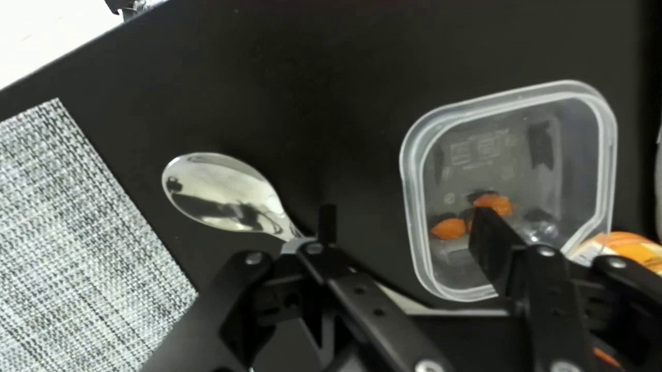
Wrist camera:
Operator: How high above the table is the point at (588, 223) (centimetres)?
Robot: 2.0 cm
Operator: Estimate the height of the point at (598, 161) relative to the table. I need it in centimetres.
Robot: 2.4 cm
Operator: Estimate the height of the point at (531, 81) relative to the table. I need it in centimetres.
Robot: 0.0 cm
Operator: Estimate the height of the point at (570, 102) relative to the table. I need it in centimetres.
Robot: 1.7 cm
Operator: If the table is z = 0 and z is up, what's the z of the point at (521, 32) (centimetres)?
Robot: 0.0 cm
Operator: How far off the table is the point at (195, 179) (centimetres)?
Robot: 1.8 cm
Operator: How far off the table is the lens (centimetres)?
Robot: 17.3 cm
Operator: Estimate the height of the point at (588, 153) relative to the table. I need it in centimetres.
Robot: 2.0 cm
